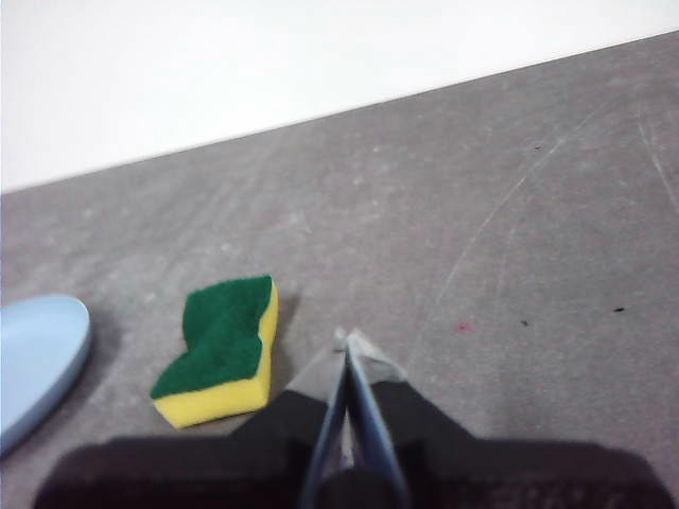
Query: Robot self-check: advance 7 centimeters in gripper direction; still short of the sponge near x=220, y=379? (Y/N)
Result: Y
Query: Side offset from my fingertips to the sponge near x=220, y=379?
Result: Left by 7.2 centimeters
